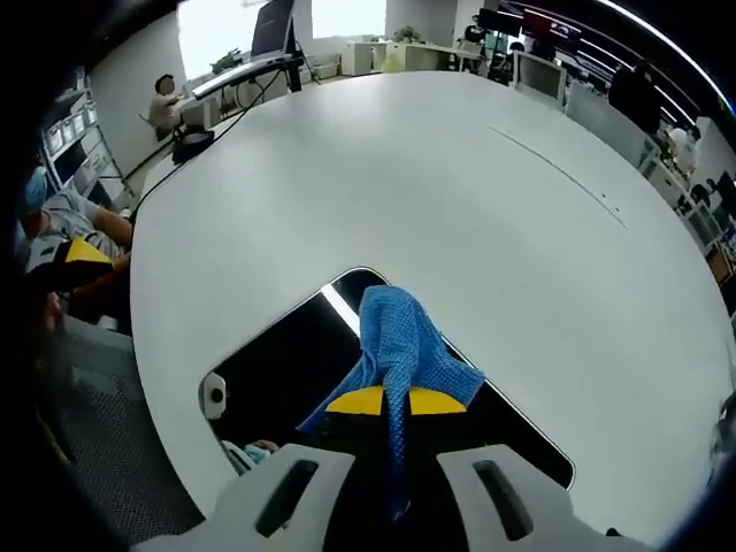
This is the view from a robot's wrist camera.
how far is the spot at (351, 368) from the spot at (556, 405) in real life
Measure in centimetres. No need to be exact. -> Around 14 centimetres.
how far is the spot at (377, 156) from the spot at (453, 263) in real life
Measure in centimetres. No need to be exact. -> Around 16 centimetres.
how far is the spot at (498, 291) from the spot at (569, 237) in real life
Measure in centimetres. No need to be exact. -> Around 13 centimetres.
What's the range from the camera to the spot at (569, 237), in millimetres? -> I'd say 200 millimetres.
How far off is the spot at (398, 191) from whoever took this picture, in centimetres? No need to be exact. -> Close to 22 centimetres.
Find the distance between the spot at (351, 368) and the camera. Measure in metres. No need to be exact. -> Depth: 0.13 metres.
